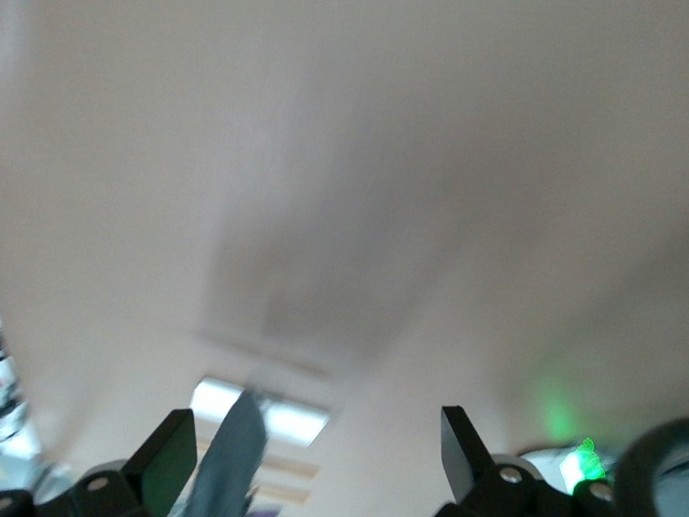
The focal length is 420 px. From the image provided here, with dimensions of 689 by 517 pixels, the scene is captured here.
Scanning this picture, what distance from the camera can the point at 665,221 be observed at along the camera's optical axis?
0.44 meters

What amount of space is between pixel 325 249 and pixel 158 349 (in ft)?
1.13

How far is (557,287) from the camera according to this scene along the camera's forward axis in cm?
50.4

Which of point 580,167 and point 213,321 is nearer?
point 580,167

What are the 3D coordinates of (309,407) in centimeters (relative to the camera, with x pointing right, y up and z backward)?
(-6.6, -25.8, -72.7)

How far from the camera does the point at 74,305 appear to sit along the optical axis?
607 millimetres

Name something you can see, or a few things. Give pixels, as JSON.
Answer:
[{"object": "towel", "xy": [227, 458]}]

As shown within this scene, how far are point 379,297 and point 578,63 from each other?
1.074 ft

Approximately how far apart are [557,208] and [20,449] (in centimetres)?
118.2

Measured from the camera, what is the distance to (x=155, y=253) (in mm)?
528

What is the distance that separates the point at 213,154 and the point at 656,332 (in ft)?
1.92

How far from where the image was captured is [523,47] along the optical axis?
34.6 centimetres

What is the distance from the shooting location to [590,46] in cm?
34.1

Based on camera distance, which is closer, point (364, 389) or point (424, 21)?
point (424, 21)

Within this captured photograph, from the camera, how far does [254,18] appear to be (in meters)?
0.35

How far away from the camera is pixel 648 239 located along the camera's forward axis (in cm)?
45.4

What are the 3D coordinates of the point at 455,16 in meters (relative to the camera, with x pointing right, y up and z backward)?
(0.089, 0.198, -0.336)
